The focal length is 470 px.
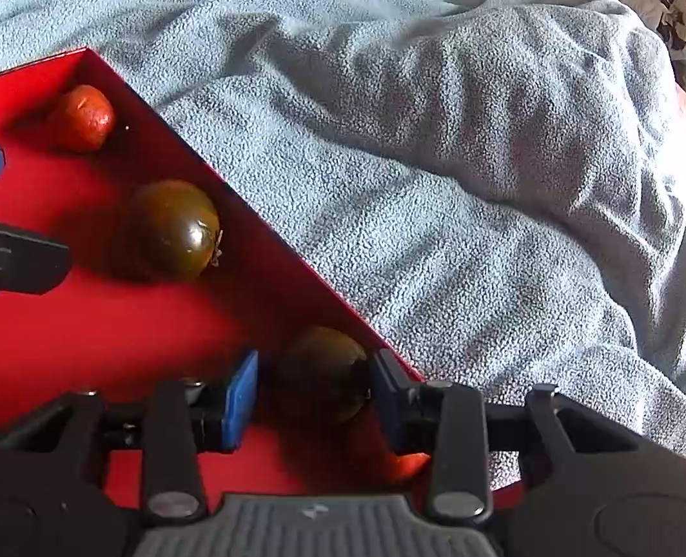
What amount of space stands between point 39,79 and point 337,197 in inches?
6.22

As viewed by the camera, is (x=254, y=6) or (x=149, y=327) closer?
(x=149, y=327)

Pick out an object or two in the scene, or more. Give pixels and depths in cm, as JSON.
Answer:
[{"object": "dark tomato", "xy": [322, 373], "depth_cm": 15.8}]

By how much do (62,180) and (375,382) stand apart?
152mm

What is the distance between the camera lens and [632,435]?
0.232 ft

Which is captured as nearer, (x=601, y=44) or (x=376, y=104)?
(x=376, y=104)

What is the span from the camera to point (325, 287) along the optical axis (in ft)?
0.58

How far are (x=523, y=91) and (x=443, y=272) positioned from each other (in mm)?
122

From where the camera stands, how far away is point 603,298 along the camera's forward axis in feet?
0.80

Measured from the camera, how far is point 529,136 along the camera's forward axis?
0.849ft

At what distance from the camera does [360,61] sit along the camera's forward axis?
0.25m

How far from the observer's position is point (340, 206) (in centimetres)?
23.8

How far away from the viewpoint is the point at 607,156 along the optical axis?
0.843ft

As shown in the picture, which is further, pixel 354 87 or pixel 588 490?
pixel 354 87

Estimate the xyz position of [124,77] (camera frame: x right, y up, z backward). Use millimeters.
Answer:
(-118, 109, -227)

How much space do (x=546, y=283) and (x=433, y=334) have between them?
0.07m

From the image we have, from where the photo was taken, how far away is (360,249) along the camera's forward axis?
8.90 inches

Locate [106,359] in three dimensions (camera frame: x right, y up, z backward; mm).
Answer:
(-81, -29, -152)
